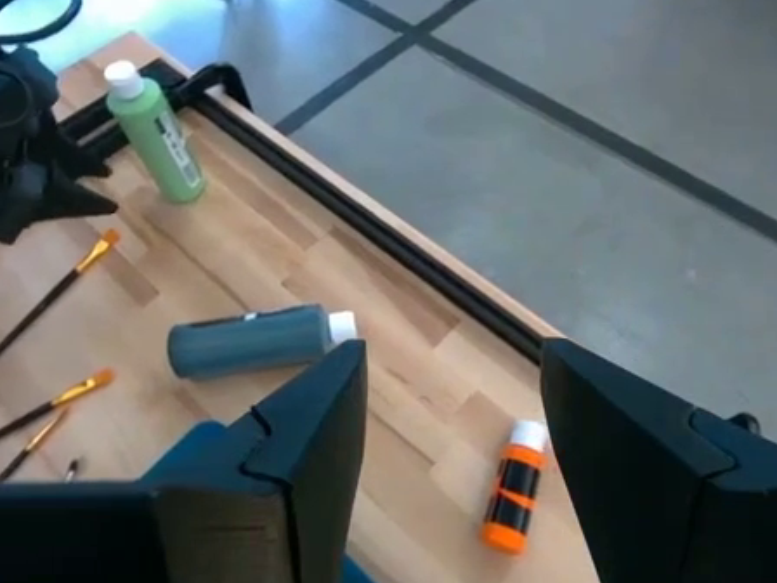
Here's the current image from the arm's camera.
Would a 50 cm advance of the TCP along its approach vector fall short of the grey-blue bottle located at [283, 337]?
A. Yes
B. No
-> B
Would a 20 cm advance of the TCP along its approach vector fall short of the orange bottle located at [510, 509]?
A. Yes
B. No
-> A
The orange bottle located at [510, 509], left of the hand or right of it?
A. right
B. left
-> A
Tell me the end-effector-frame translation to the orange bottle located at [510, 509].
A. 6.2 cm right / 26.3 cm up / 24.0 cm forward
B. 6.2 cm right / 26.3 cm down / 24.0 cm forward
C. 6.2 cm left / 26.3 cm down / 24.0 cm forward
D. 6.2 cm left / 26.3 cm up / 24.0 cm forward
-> B
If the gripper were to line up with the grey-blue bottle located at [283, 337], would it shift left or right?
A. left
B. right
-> A
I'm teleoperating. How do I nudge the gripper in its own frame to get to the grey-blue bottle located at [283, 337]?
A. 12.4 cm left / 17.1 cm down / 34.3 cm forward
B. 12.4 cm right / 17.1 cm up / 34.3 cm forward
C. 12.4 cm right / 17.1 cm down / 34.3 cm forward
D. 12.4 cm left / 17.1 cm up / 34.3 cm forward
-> A
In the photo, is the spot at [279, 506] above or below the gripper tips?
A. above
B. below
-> B
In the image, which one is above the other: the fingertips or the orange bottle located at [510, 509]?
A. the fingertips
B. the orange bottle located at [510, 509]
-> A
